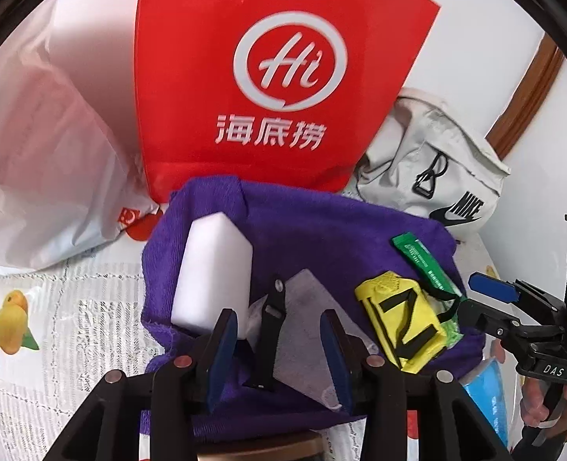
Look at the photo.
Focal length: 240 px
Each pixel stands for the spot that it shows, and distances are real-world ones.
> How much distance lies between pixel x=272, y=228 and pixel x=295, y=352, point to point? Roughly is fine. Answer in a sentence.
I'd say 122 millimeters.
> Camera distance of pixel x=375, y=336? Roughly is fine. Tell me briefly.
196 millimeters from the camera.
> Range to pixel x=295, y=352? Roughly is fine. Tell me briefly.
172 millimeters or so.
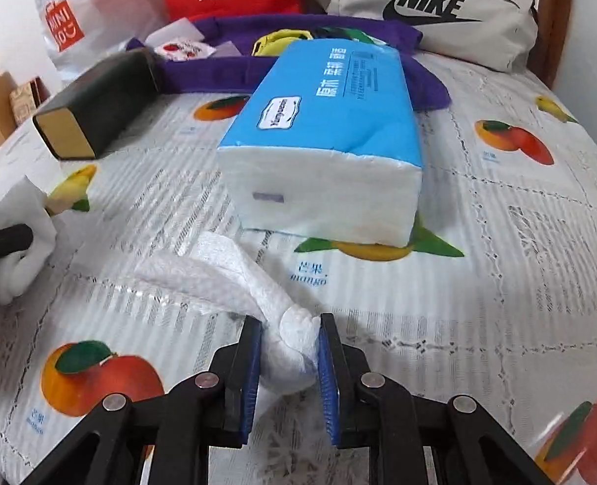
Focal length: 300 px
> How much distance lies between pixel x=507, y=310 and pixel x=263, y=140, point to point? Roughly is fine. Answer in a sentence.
I'd say 140 millimeters.
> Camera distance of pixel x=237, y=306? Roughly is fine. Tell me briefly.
119 millimeters from the camera.
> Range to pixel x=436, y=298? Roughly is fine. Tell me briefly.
131 millimeters or so.
